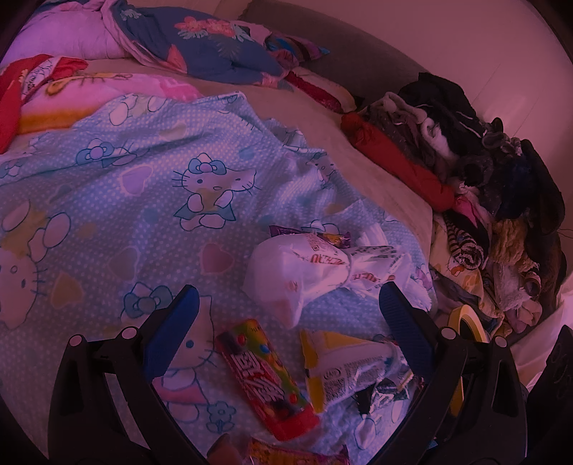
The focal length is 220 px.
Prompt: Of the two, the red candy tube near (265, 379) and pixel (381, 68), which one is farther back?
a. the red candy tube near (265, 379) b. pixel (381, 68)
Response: b

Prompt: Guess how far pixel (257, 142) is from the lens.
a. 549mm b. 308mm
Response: b

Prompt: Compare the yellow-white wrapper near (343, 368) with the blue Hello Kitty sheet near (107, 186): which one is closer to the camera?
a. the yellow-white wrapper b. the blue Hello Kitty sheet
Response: a

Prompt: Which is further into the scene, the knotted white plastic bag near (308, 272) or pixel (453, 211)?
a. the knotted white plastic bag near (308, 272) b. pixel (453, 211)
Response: b

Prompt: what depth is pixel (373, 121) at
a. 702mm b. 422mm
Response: a

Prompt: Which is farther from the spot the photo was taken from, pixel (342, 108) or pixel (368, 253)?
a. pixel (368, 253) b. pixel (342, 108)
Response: b

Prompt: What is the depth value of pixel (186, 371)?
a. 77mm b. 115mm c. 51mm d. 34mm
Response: b

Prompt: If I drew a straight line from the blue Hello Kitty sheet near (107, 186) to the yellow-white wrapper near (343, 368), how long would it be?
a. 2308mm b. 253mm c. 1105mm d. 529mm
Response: b

